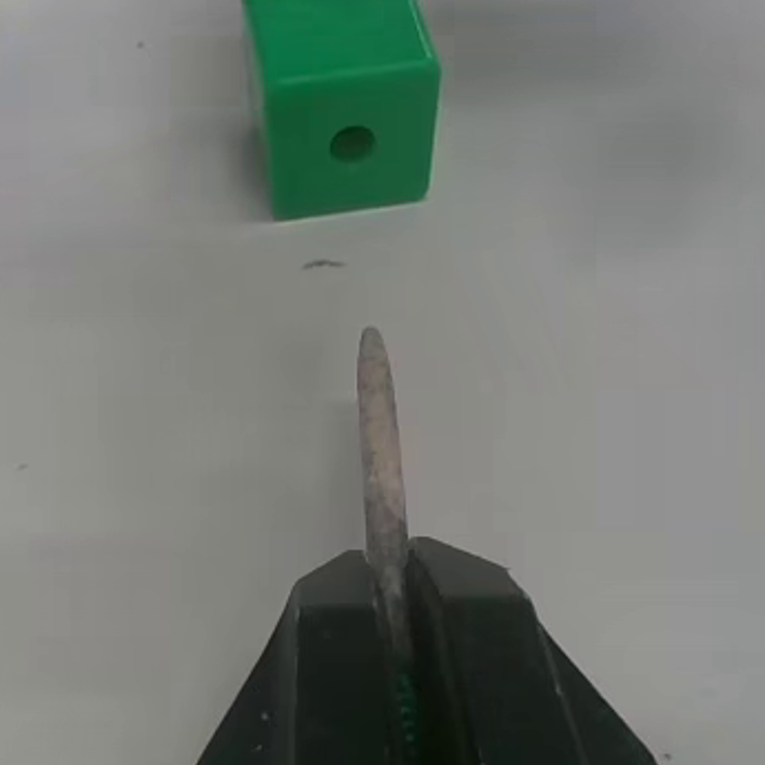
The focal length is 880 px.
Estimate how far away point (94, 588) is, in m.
0.12
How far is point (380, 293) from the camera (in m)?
0.15
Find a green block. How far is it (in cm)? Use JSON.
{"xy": [342, 89], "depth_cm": 13.7}
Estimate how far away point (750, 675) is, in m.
0.11
